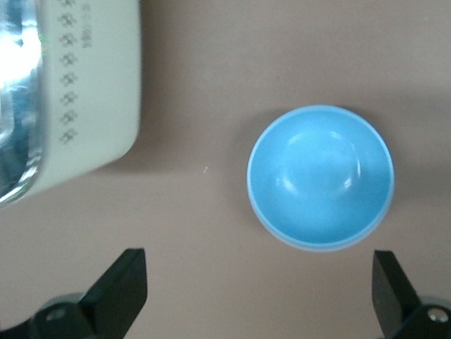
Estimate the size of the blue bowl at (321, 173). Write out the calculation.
Real size ~ 14.1 cm
Opposite edges: (320, 105), (320, 251)
Apparent size = 251 - 105 = 146 px
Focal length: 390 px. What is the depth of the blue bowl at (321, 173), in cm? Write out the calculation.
Depth = focal length * real size / apparent size = 390 * 14.1 / 146 = 37.7 cm
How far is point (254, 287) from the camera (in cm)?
42.8
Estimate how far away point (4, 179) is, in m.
0.241
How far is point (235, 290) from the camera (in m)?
0.429
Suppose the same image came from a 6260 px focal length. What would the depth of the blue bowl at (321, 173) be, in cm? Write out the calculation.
Depth = focal length * real size / apparent size = 6260 * 14.1 / 146 = 604.6 cm
